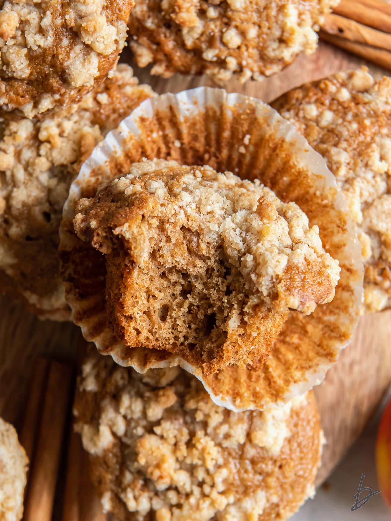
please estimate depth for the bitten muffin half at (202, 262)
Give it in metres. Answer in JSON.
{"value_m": 0.190}
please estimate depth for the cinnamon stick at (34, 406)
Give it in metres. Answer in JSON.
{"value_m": 0.257}
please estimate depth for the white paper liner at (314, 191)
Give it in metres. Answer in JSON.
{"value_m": 0.212}
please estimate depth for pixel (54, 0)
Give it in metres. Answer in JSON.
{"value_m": 0.194}
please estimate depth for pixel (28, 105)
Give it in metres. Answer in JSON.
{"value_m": 0.205}
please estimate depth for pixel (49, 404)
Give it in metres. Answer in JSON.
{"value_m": 0.255}
